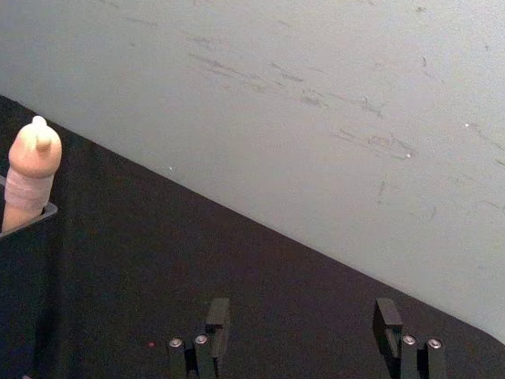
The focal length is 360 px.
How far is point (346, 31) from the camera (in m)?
0.36
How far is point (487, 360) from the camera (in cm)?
38.4
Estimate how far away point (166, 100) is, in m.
0.44
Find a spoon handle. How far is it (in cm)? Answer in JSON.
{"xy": [32, 170], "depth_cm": 13.7}
